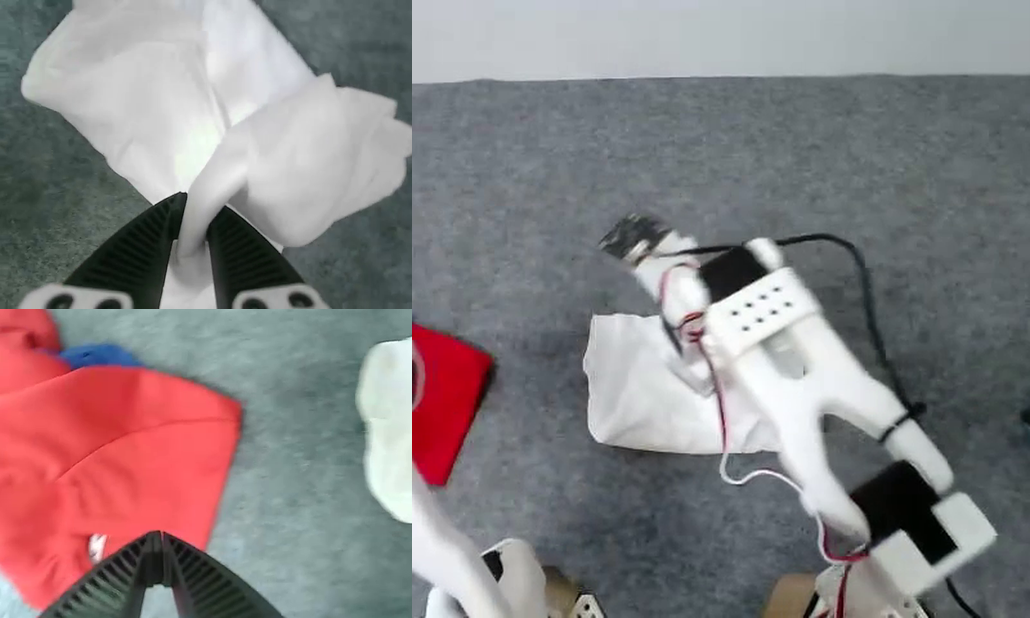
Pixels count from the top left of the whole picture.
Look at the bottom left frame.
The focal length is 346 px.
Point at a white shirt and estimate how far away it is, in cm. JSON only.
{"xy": [399, 442], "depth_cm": 23.2}
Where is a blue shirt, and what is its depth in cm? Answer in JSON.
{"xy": [98, 356], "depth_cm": 25.7}
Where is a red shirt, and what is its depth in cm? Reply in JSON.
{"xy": [90, 457], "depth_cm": 21.7}
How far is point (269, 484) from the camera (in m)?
0.248
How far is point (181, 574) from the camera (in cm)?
10.6
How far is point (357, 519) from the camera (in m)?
0.239
